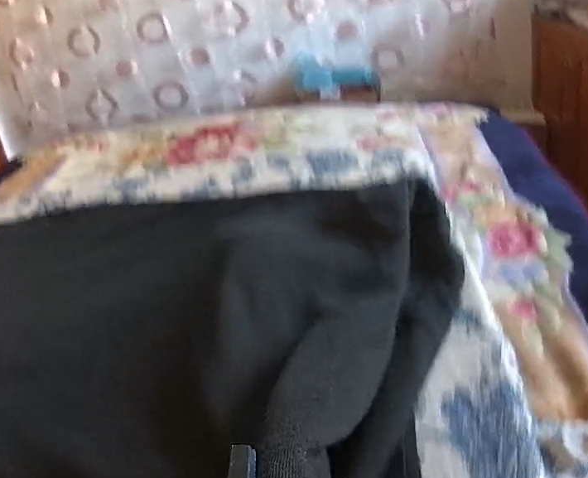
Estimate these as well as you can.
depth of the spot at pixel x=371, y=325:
0.229 metres.
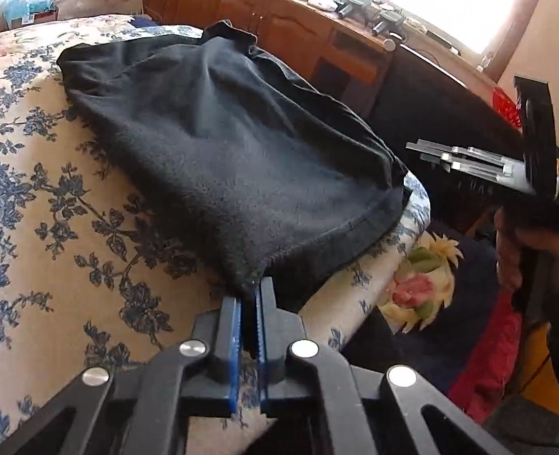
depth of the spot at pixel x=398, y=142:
0.783 metres.
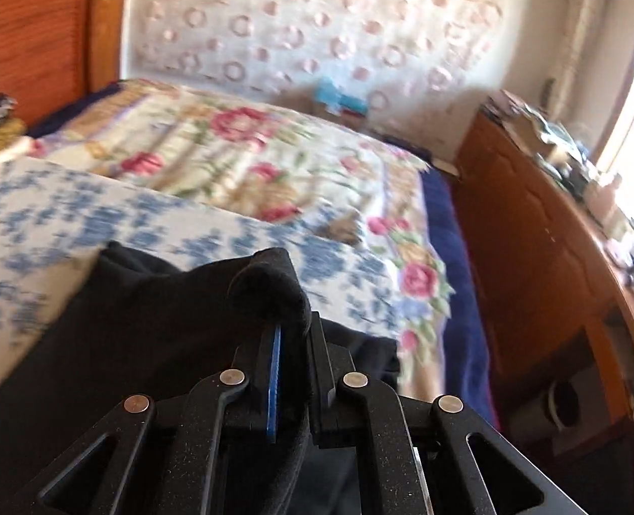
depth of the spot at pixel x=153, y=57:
1.607 metres.
